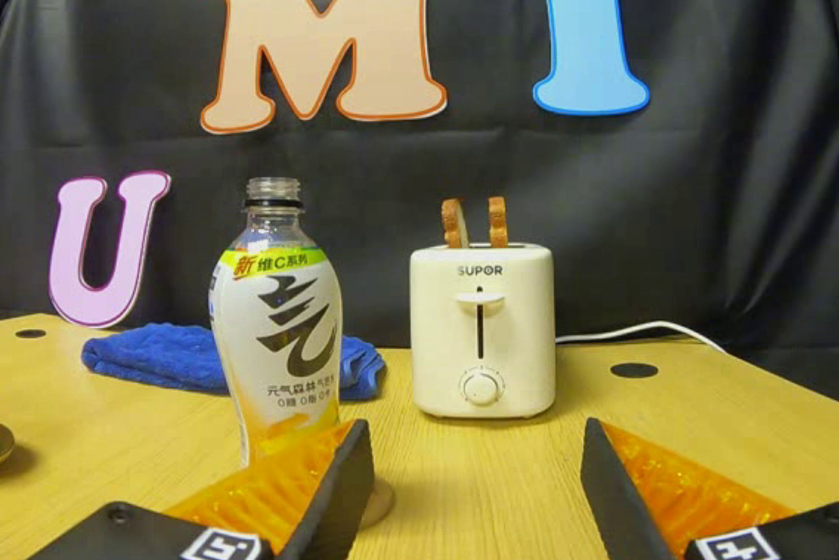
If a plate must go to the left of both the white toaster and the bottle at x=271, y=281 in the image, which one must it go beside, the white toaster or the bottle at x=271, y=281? The bottle.
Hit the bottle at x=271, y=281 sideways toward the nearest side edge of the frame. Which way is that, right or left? Left.
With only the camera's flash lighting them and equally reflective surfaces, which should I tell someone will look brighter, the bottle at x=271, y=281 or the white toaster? The bottle.
